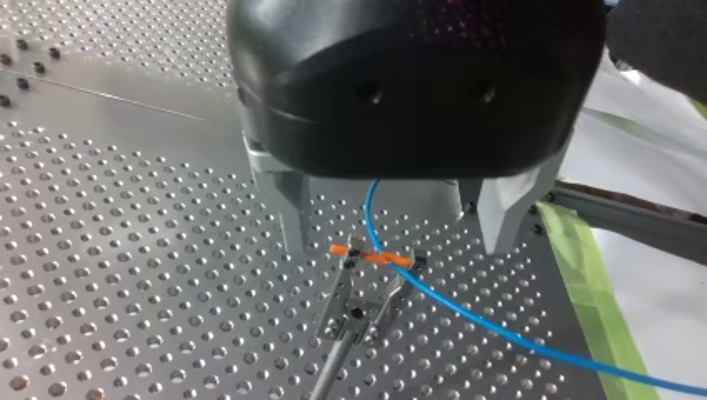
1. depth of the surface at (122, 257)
roughly 14.1 in
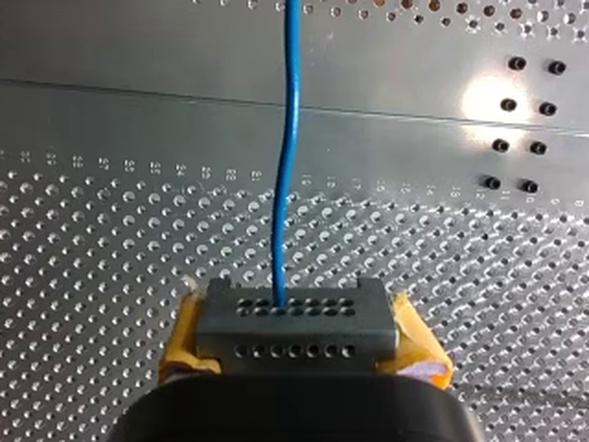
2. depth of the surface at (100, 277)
roughly 18.1 in
